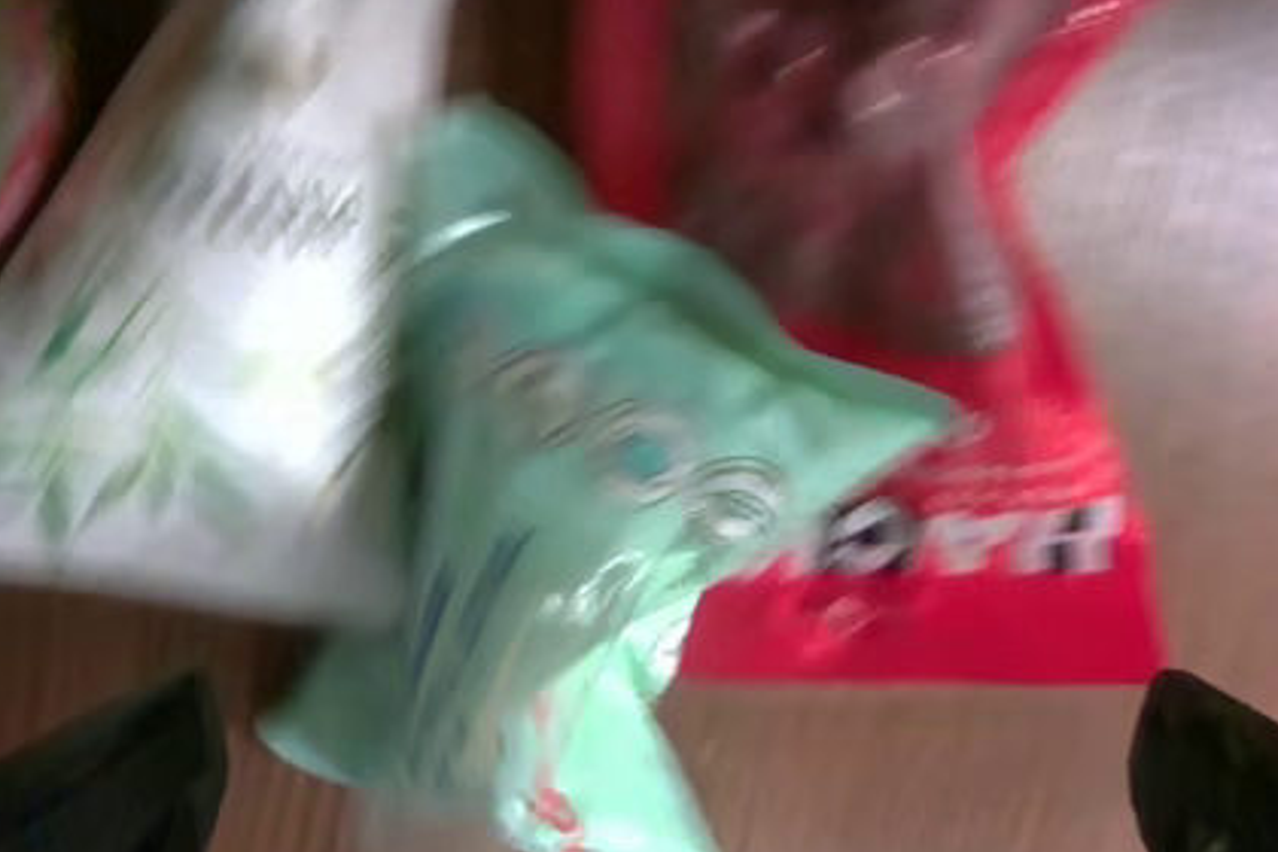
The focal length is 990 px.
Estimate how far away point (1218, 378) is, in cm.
22.5
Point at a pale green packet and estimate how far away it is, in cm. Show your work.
Position in the image: (643, 436)
Edge pixels: (418, 799), (702, 250)
Size in the image = √((702 − 418)² + (799 − 250)²) = 618 px
Physical size ≈ 9.5 cm
Depth = focal length × physical size ÷ size in the image = 990 × 9.5 ÷ 618 = 15.2 cm
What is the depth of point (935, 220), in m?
0.161
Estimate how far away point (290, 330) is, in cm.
14.0
